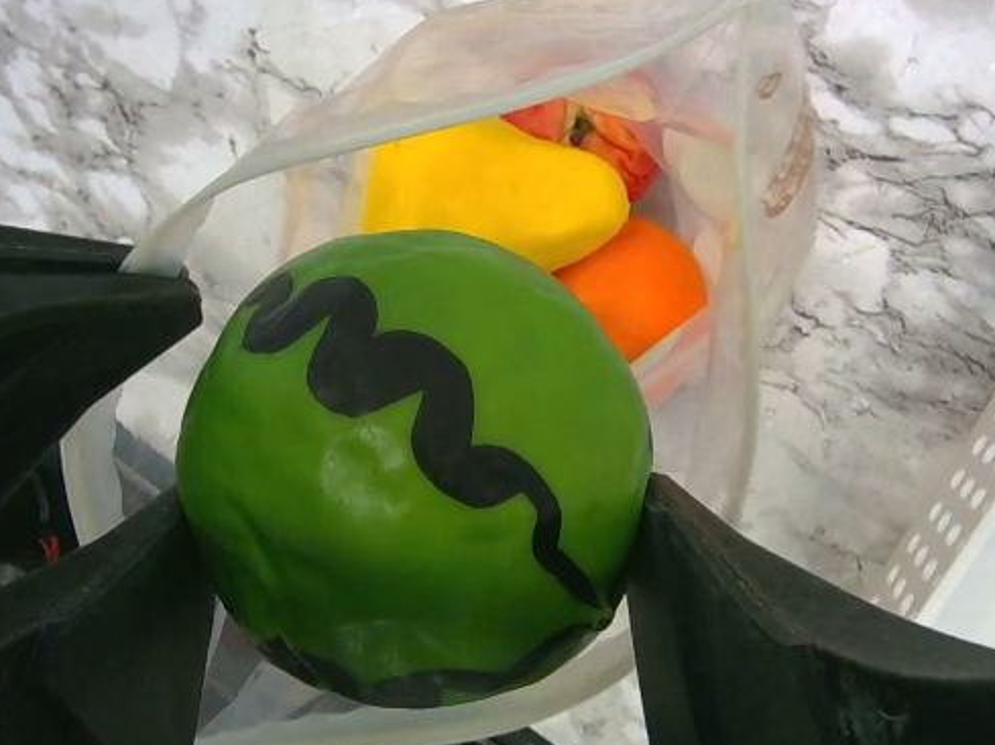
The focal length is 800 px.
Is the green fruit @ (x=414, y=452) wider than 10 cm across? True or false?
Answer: false
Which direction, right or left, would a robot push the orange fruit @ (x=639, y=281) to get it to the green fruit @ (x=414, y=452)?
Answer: left
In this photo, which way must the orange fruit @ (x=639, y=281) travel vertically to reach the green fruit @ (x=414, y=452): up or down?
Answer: down
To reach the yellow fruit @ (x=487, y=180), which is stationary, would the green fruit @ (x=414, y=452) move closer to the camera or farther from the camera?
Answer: farther
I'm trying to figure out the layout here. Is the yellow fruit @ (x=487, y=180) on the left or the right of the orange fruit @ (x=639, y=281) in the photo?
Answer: left
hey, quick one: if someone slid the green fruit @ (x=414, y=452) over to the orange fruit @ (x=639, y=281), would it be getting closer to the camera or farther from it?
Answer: farther
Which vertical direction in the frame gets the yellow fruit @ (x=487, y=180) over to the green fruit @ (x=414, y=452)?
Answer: down
